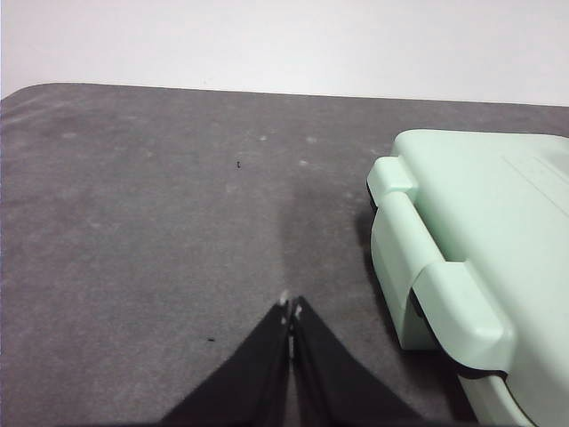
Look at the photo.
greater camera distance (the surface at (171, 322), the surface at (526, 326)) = surface at (171, 322)
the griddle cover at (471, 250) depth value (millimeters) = 210
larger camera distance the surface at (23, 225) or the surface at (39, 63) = surface at (39, 63)
